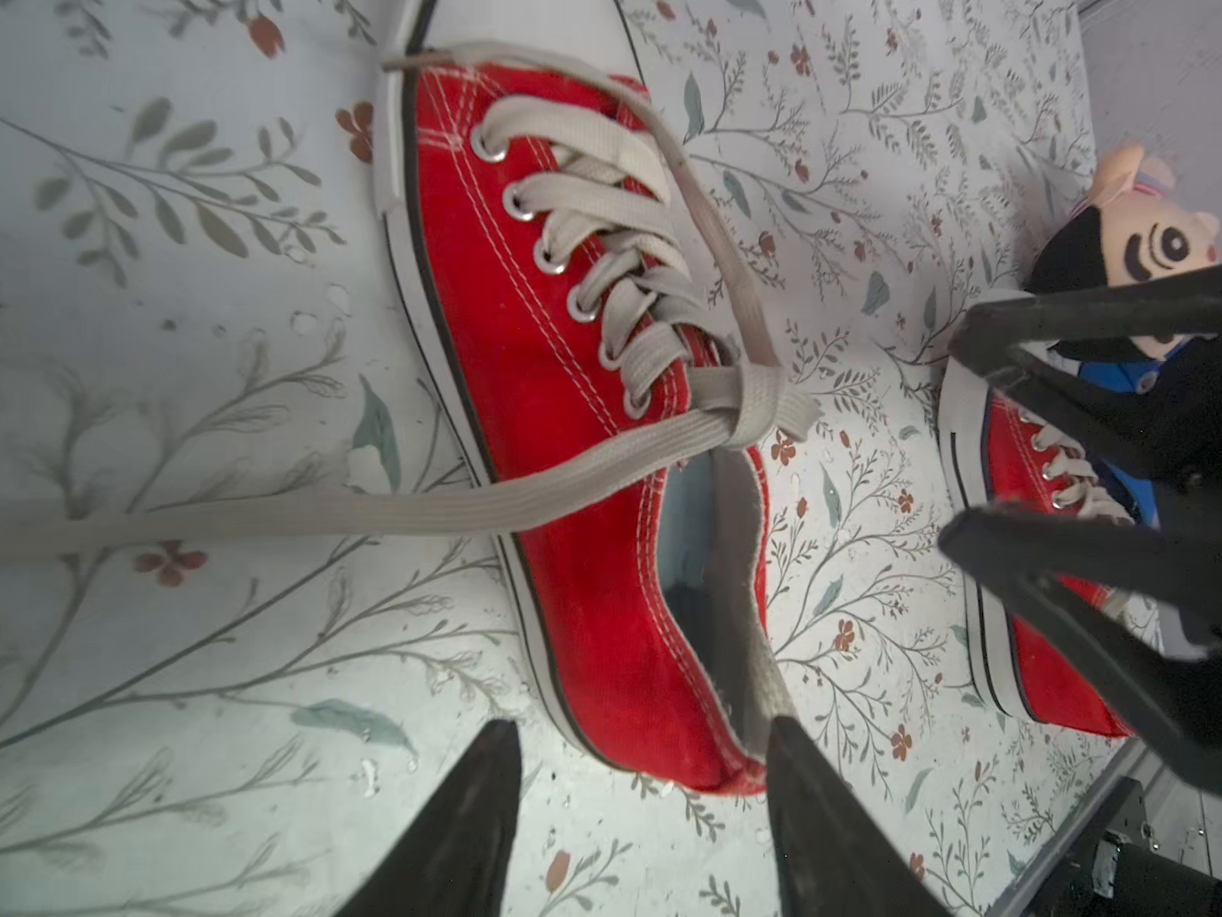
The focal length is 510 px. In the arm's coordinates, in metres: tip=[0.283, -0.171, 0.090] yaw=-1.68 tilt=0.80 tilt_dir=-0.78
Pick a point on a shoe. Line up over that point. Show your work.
Shoe: pixel (1012, 460)
Going straight down, the gripper lands at: (551, 675)
Gap right in the picture ~ 0.294 m
Gap up in the picture ~ 0.070 m
Picture right, in the arm's axes = (cos(yaw), sin(yaw)) = (cos(-1.68), sin(-1.68)) = (-0.109, -0.994)
Picture up, in the arm's axes = (-sin(yaw), cos(yaw)) = (0.994, -0.109)
Move = gap right * picture right + gap up * picture up = 0.294 * (-0.109, -0.994) + 0.070 * (0.994, -0.109) = (0.038, -0.300) m
New position = tip + move = (0.283, -0.171) + (0.038, -0.300) = (0.321, -0.471) m
Length of the move = sqrt(0.038**2 + (-0.300)**2) = 0.302 m
Already lined up (within 0.02 m)? 0.302 >= 0.02, so no
